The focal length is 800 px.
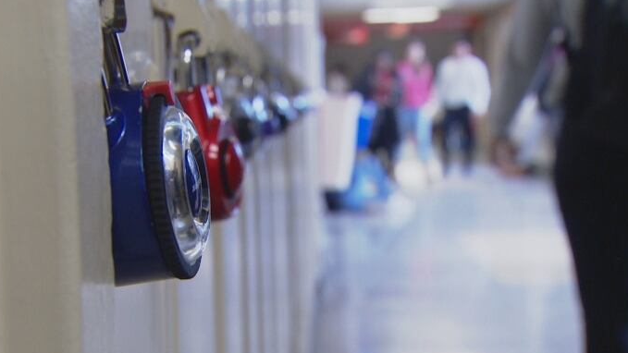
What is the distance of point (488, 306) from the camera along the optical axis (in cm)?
320

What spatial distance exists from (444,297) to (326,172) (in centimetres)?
130

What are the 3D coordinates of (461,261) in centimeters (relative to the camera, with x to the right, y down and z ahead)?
(77, 44, 417)

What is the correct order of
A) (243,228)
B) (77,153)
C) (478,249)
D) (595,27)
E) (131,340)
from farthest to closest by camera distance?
(478,249), (595,27), (243,228), (131,340), (77,153)

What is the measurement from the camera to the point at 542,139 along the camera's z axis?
868 cm

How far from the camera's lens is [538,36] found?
62.9 inches

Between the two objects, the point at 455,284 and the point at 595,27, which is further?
the point at 455,284

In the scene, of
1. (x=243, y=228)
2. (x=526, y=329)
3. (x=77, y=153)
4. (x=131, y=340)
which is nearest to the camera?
(x=77, y=153)

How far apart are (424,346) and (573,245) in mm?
1337

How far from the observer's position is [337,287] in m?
3.63

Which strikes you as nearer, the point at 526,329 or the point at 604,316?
the point at 604,316

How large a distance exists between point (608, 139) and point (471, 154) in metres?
8.75

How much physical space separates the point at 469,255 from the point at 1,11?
4157 mm

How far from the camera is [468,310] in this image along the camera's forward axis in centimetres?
315

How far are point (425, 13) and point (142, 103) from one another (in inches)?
566

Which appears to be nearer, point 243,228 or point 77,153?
point 77,153

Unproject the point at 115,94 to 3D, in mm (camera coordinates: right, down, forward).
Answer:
(-95, -39, 381)

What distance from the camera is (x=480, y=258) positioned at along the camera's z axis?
4.24 metres

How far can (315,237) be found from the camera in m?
3.64

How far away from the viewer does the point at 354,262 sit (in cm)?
420

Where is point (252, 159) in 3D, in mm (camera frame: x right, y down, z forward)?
(-79, -22, 1041)

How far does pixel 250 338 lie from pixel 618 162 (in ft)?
2.24

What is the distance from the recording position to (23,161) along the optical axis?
11.9 inches
